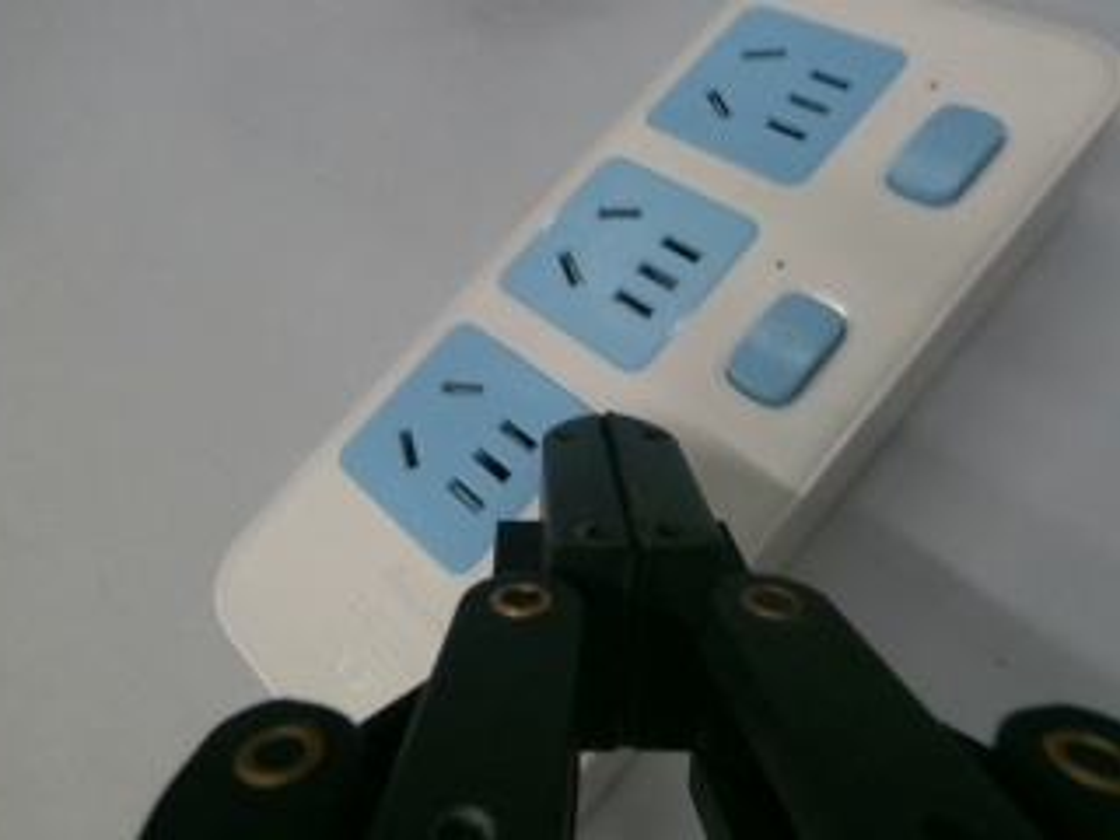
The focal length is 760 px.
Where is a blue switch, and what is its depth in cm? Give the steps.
Pixel: (796, 337)
Edges: (749, 393), (821, 303)
Apparent size = √((821 - 749)² + (393 - 303)²) = 115 px
Physical size ≈ 1.8 cm
Distance from the camera = focal length × physical size / apparent size = 760 × 1.8 / 115 = 11.9 cm
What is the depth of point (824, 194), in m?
0.124
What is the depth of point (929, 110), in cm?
12.4
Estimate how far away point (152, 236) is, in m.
0.221
